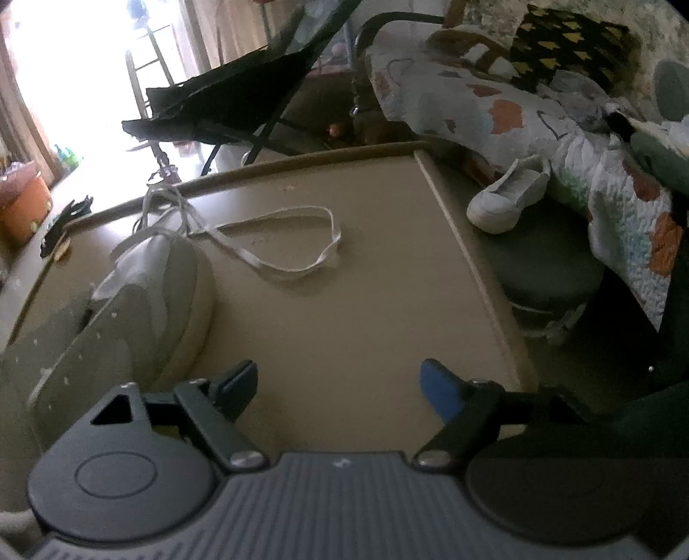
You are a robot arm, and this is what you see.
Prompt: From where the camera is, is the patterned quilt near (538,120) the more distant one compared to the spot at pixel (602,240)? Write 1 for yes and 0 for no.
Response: 1

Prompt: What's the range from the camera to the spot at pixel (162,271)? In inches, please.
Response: About 6.7 inches from the camera.

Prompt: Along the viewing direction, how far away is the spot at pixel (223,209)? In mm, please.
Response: The camera is 284 millimeters from the spot at pixel (223,209).

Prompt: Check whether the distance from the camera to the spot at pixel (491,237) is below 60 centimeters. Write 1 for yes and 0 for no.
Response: 1

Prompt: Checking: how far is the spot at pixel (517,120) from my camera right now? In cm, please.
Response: Around 54.0 centimeters.

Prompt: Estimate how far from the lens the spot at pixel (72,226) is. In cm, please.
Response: Estimated at 33.1 centimeters.

